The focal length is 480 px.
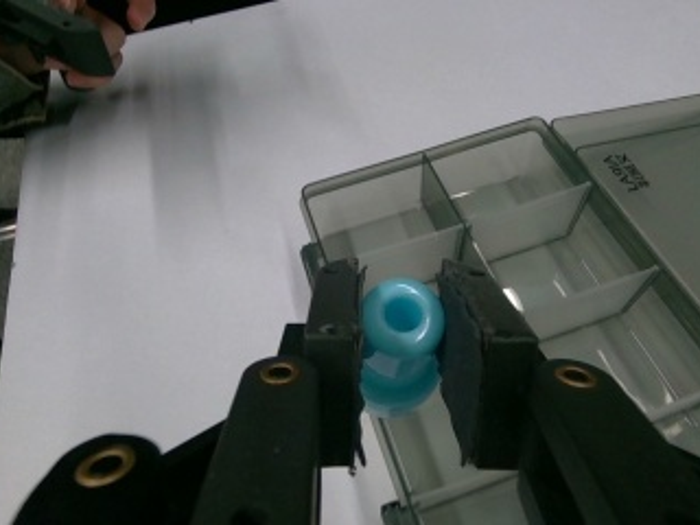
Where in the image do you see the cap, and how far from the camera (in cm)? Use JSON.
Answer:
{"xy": [399, 329], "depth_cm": 9.4}

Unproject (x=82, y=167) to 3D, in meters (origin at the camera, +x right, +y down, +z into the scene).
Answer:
(-0.177, -0.063, 0.314)

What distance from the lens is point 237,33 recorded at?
1.244 ft

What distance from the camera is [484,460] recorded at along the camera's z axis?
0.247ft

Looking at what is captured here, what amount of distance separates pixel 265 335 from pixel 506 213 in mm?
129

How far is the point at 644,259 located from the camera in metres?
0.201

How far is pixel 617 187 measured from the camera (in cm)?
24.8

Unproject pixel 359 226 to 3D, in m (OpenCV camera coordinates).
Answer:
(0.006, -0.020, 0.267)

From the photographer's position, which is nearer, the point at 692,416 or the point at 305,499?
the point at 305,499

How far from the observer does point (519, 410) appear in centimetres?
7.2

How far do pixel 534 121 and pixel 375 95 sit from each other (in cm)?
12.0

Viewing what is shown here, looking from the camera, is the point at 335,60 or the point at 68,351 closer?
the point at 68,351

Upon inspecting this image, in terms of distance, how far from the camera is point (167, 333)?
245 millimetres

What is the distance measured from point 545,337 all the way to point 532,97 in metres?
0.172

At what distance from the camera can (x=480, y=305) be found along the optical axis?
7.9 centimetres

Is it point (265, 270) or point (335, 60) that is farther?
point (335, 60)

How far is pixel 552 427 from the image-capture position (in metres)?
0.060

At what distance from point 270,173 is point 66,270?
13.0 centimetres
